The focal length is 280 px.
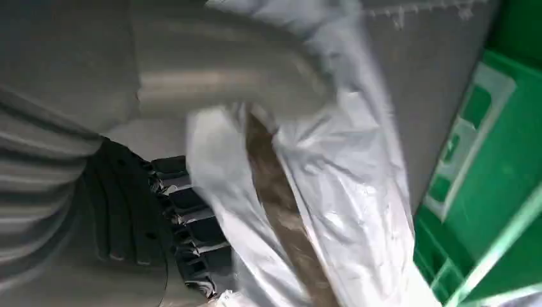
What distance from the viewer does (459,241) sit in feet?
0.988
